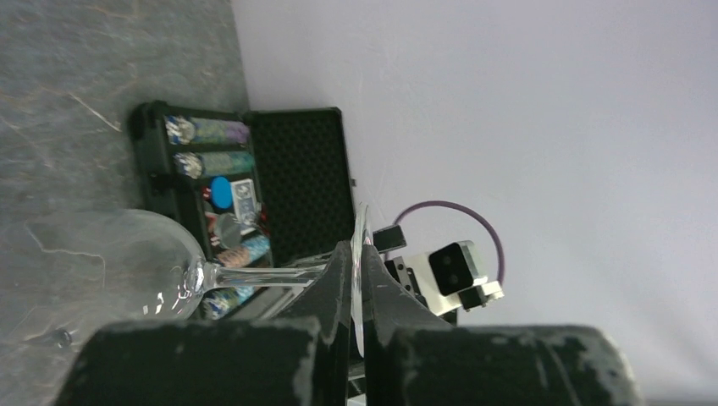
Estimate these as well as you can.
Depth comparison of the spot at pixel (433,294) and the spot at pixel (672,299): the farther is the spot at pixel (672,299).
The direct distance between the spot at pixel (346,146) and the spot at pixel (607,103) works out to 51.2 centimeters.
The spot at pixel (346,146) has a depth from the camera of 80.7 centimeters.
The actual distance between the spot at pixel (324,115) and the spot at pixel (657,202) is close to 66.2 centimeters.
Looking through the camera, the spot at pixel (324,115) is about 75.7 centimeters away.
Seen from the camera, the spot at pixel (657,202) lies at a depth of 68.0 centimeters.
Taking depth into account, the spot at pixel (672,299) and the spot at pixel (433,294) are 65.3 centimeters apart.
